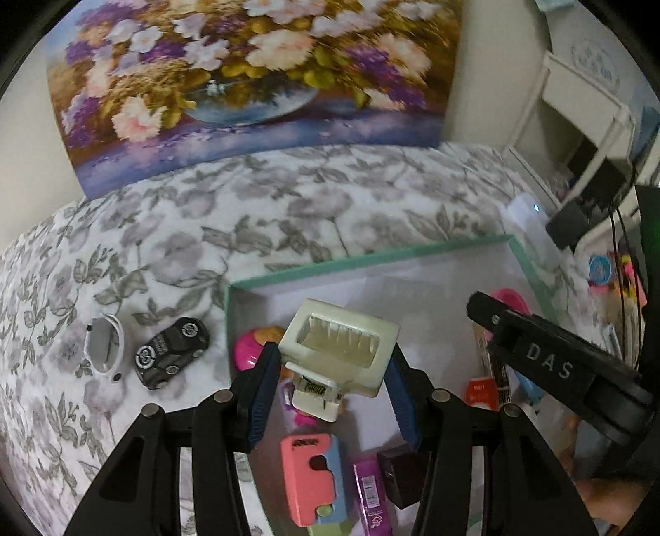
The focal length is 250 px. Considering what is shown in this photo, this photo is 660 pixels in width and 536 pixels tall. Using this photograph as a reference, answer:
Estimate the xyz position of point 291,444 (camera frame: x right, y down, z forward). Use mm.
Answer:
(-23, 101, 135)

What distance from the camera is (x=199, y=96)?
21.9cm

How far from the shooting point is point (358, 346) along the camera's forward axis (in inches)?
4.64

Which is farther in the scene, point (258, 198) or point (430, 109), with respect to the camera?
point (430, 109)

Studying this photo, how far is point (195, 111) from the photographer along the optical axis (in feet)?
0.767

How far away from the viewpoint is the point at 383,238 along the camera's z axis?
243 millimetres

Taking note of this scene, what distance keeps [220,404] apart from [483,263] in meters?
0.266

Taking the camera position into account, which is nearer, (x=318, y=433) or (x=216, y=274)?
(x=318, y=433)

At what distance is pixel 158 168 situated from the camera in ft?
0.907

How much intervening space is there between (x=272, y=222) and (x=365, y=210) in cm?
9.8

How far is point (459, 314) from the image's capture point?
20.5cm

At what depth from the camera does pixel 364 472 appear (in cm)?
13.5

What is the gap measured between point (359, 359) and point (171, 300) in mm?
178

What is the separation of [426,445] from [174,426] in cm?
8.0

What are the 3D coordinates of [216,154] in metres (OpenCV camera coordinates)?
(-0.154, -0.176, 0.291)

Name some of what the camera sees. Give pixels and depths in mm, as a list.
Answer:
- magenta tube [371, 491]: 127 mm
- black toy car [171, 349]: 156 mm
- teal-rimmed white box [364, 261]: 200 mm
- pink-and-blue case [312, 478]: 124 mm
- flower painting [248, 83]: 225 mm

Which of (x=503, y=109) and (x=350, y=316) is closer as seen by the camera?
(x=350, y=316)

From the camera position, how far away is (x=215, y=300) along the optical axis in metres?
0.201
